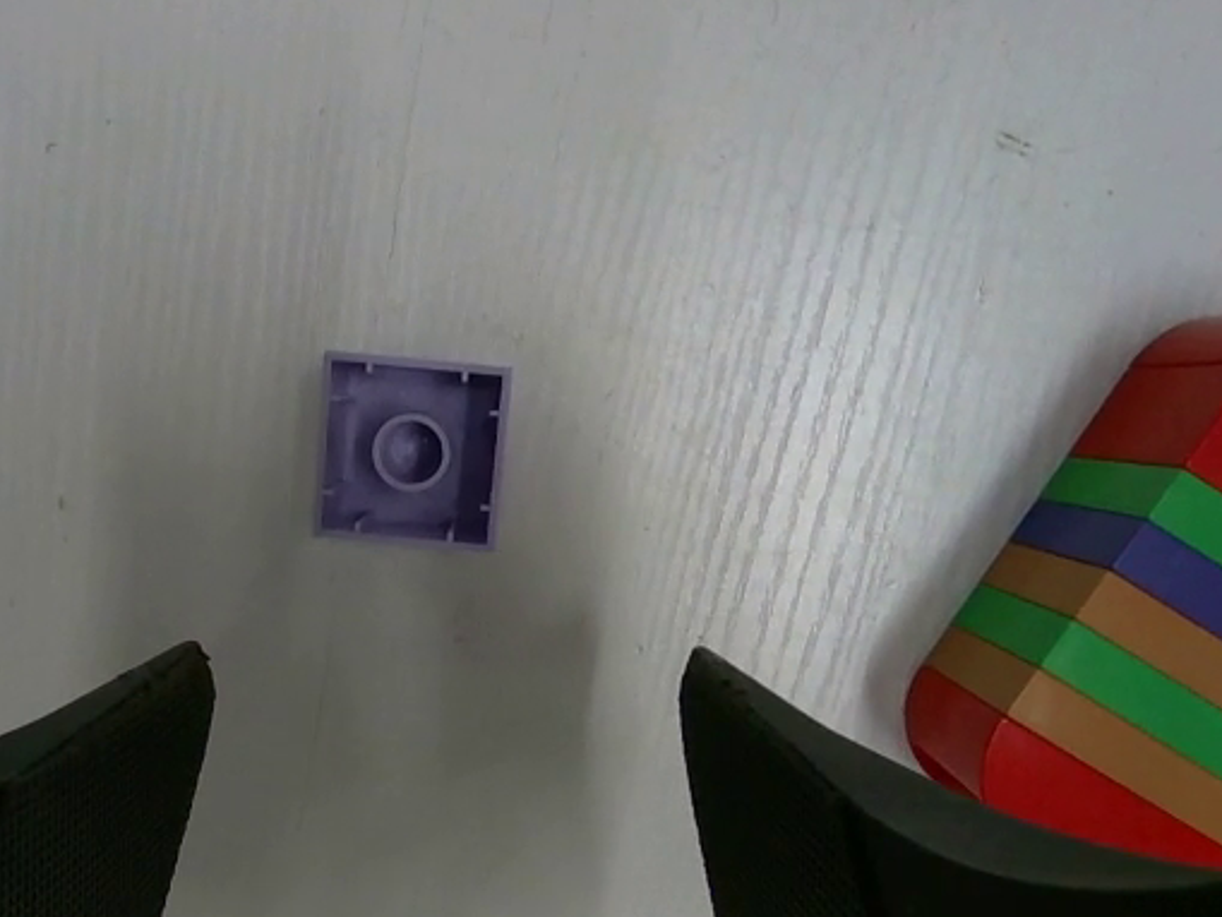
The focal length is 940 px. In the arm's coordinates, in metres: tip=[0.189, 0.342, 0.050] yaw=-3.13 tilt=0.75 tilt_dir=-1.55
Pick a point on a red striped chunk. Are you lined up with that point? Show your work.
Red striped chunk: at (1117, 598)
Going straight down, the gripper lands at: (452, 620)
Offset right in the picture ~ 0.110 m
Offset up in the picture ~ 0.012 m
Picture right, in the arm's axes = (cos(yaw), sin(yaw)) = (cos(-3.13), sin(-3.13)) = (-1.000, -0.012)
Picture up, in the arm's axes = (-sin(yaw), cos(yaw)) = (0.012, -1.000)
Move = offset right * picture right + offset up * picture up = 0.110 * (-1.000, -0.012) + 0.012 * (0.012, -1.000) = (-0.110, -0.013) m
Goal = tip + move = (0.189, 0.342) + (-0.110, -0.013) = (0.079, 0.329) m
Length of the move = sqrt((-0.110)**2 + (-0.013)**2) = 0.111 m
Lined up (within 0.02 m)? 0.111 >= 0.02, so no
